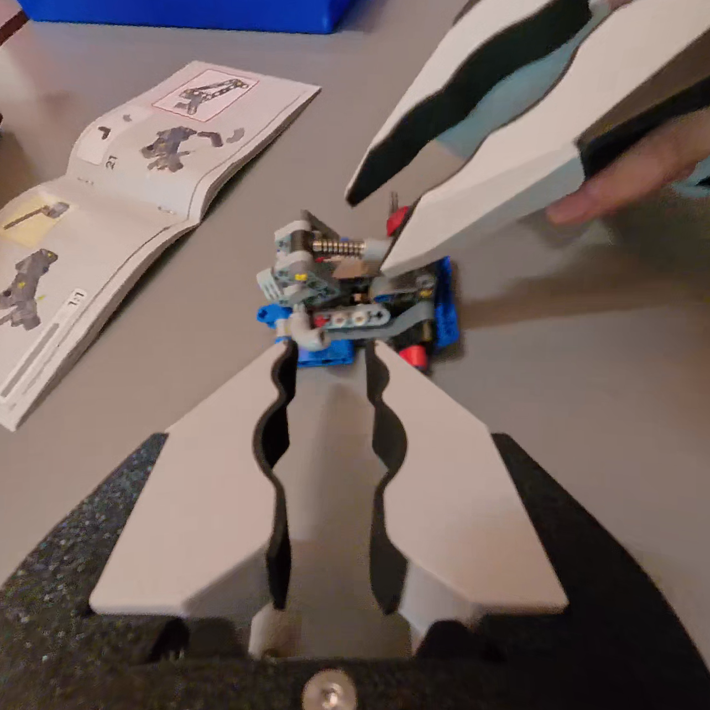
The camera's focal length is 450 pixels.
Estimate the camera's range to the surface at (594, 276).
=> I'd say 21.1 centimetres.
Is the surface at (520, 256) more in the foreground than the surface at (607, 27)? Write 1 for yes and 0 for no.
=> 0
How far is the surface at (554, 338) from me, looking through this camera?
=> 19.4 centimetres or so.
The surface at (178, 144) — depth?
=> Approximately 26.6 centimetres.
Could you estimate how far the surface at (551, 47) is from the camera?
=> Approximately 15.8 centimetres.
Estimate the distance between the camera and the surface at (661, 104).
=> It's about 11.6 centimetres away.
